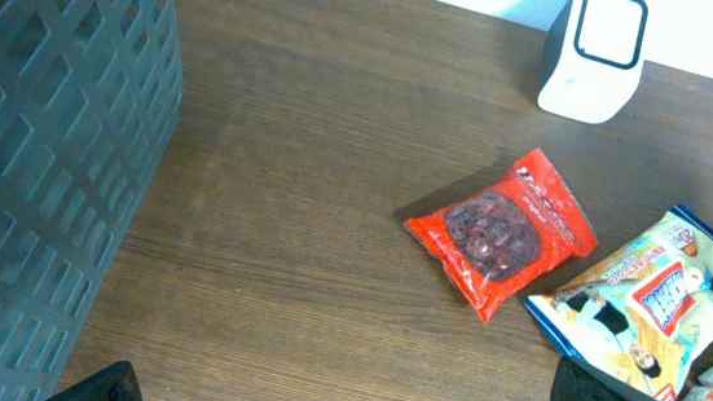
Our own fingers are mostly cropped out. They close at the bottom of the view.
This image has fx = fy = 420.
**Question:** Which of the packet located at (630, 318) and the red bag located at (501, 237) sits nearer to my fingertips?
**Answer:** It would be the red bag.

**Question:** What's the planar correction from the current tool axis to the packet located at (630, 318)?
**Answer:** The gripper should go 0.247 m to the right and 0.155 m down.

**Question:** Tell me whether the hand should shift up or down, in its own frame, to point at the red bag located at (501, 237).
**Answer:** Move the gripper down.

